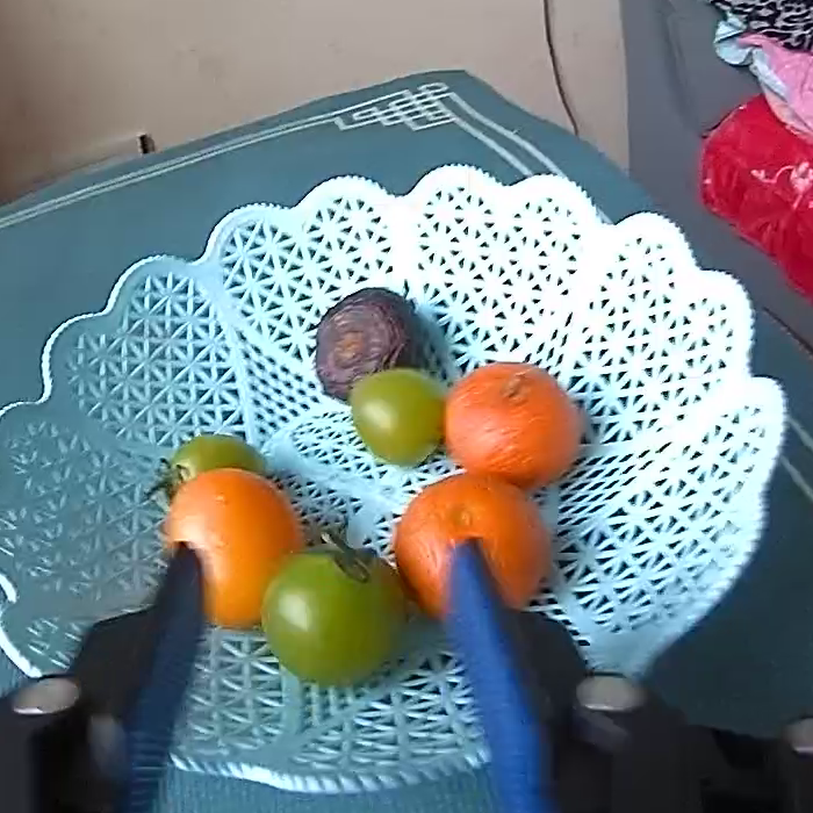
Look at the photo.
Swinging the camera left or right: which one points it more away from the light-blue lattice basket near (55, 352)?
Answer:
right
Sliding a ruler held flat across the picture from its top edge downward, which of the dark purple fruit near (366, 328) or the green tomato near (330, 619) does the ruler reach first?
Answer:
the dark purple fruit
